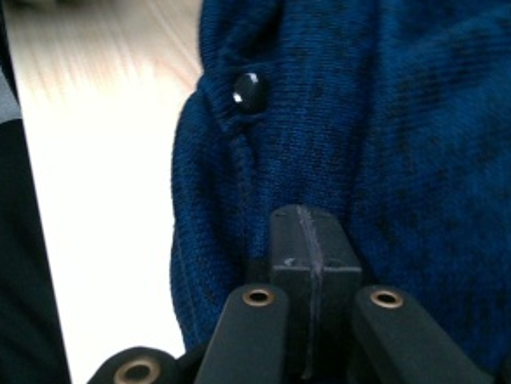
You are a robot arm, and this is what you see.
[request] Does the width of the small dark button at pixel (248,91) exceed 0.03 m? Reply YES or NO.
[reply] NO
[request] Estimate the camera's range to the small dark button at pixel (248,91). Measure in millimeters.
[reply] The depth is 145 mm.
